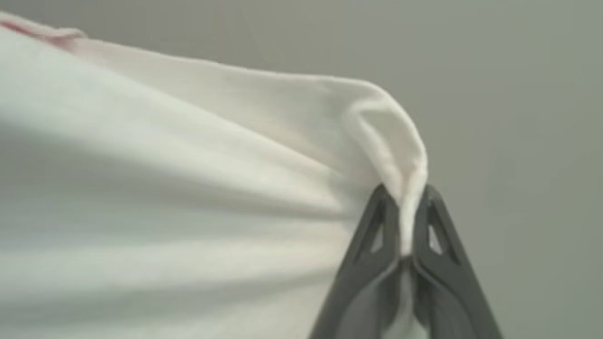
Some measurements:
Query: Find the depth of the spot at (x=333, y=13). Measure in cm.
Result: Depth: 30.3 cm.
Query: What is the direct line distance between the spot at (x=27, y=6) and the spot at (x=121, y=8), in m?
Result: Somewhere around 0.069 m.
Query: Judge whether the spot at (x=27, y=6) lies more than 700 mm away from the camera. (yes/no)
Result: no
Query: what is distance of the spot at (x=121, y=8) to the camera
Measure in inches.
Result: About 12.9 in from the camera.
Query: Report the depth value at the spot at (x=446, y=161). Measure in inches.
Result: It's roughly 13.5 in from the lens.
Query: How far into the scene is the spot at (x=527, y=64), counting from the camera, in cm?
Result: That's 29.6 cm.
